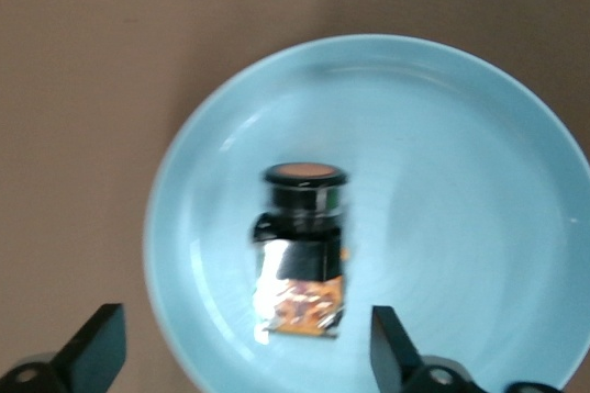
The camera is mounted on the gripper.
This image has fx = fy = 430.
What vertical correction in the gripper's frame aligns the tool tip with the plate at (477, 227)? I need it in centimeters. 3.7 centimeters up.
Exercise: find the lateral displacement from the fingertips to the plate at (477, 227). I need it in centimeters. 9.4 centimeters to the right.
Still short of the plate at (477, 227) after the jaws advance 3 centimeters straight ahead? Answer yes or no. No.
